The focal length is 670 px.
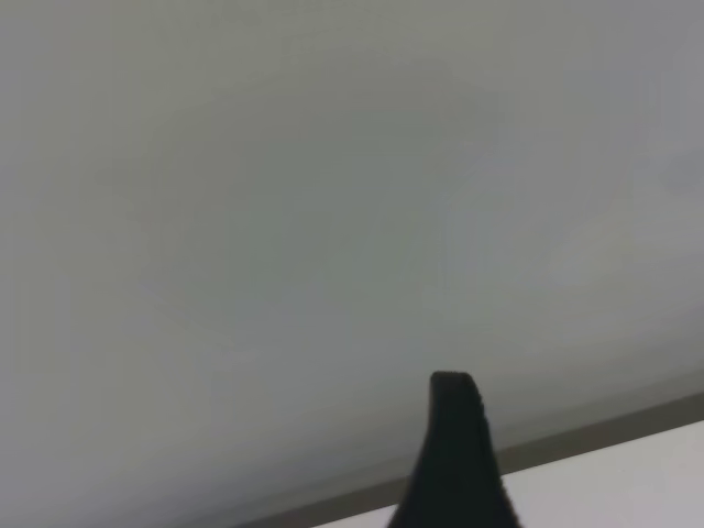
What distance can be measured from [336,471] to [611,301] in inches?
9.00

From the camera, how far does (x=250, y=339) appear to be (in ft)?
1.319

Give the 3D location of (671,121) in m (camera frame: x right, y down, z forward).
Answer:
(0.157, -0.076, 0.343)

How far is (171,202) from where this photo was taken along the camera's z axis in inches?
13.07

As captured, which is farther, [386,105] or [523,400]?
[523,400]

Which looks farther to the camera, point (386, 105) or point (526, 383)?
point (526, 383)

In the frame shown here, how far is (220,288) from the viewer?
37.3 centimetres

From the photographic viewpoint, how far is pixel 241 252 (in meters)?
0.359

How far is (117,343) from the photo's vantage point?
0.387 metres

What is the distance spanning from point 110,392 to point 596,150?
31.1cm

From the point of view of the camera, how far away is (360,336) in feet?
1.365

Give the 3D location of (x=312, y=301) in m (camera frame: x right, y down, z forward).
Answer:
(-0.027, 0.017, 0.391)

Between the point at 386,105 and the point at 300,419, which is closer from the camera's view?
the point at 386,105

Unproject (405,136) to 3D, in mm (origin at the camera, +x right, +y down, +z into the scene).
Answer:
(22, -66, 328)

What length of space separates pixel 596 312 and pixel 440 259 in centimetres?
12.3

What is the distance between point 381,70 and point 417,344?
0.188 meters

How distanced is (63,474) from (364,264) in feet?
0.843

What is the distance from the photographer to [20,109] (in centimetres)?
28.8

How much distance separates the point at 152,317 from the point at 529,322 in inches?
9.10

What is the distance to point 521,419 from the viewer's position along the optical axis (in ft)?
1.613

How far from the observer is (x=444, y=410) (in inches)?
4.39
